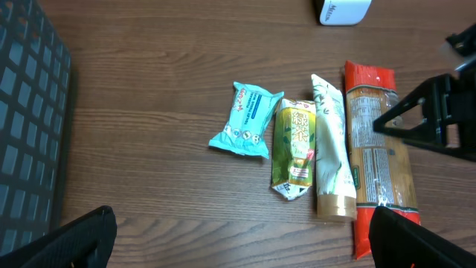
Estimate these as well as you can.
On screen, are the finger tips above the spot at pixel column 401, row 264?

yes

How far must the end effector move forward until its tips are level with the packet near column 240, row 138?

23.5 centimeters

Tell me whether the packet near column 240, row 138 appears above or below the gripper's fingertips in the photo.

above

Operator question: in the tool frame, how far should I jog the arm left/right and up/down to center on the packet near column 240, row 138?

0.2 centimeters to the right and 8.4 centimeters down

